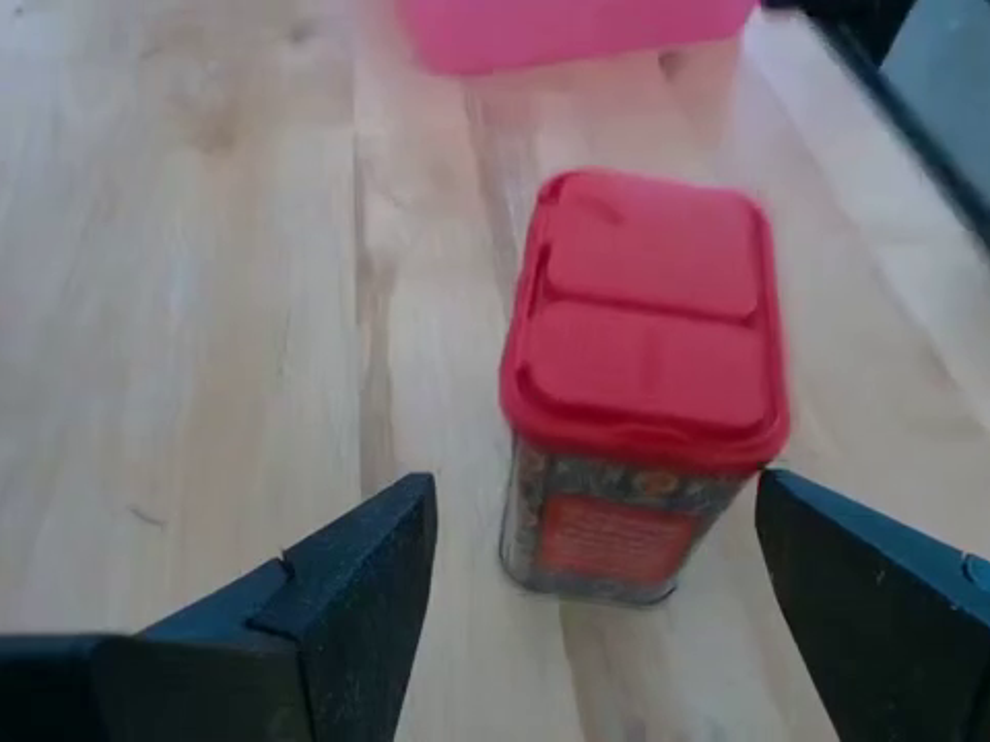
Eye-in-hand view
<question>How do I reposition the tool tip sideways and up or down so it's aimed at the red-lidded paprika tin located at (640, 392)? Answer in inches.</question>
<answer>Right: 0.2 inches, up: 0.8 inches</answer>
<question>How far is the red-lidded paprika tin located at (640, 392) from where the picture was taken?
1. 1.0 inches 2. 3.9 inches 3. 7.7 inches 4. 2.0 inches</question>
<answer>2. 3.9 inches</answer>
